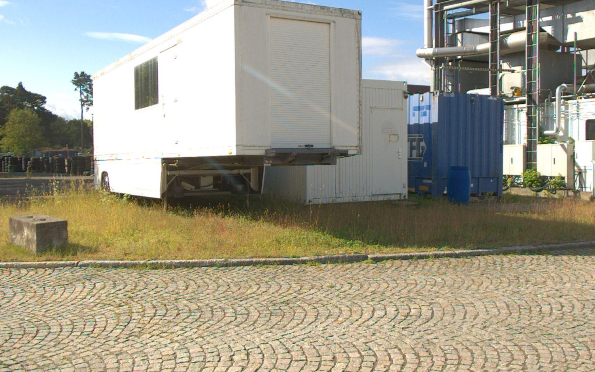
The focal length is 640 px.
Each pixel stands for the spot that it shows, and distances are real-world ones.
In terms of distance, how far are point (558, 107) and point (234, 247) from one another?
15.4m

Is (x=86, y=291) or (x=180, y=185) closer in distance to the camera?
(x=86, y=291)

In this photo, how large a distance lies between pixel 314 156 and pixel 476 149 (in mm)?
8202

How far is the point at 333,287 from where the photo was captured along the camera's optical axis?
7.49m

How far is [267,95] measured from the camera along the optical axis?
10.4 meters

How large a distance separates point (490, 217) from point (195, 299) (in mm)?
7358

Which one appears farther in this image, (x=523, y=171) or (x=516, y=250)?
(x=523, y=171)

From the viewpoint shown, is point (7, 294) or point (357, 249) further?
point (357, 249)

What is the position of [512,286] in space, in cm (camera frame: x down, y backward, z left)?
(111, -750, -250)

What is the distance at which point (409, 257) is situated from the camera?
9402 millimetres

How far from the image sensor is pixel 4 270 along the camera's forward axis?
8.88m

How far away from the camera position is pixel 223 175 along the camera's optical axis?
1466cm

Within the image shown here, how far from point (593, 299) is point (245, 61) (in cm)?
598

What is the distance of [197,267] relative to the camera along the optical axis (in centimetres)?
890

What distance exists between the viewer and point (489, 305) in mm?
6599

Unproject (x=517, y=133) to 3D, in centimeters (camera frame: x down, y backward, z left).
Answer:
(-176, -2235, -769)

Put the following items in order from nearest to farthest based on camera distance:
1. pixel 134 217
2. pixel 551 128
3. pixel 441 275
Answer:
pixel 441 275
pixel 134 217
pixel 551 128

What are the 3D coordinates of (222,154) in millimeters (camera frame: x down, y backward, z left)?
(-494, -10621, 1246)

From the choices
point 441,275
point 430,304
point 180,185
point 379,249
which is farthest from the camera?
point 180,185

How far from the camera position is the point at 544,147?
21307mm

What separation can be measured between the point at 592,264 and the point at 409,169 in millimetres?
8984

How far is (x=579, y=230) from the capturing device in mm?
11283

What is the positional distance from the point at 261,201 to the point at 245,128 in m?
5.20
